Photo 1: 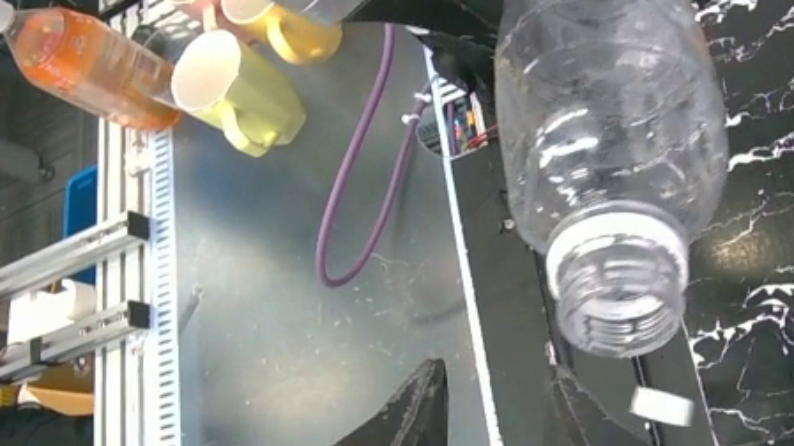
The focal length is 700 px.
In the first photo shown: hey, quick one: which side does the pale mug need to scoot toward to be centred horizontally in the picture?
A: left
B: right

B

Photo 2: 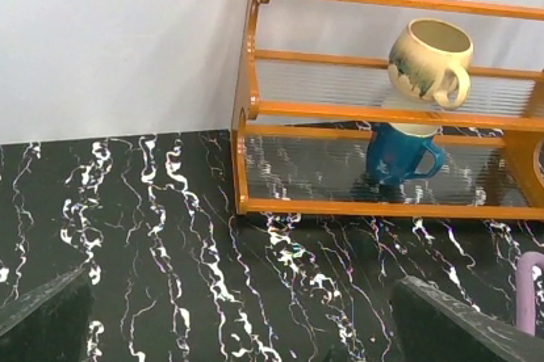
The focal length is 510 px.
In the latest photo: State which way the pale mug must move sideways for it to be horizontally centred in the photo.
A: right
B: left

B

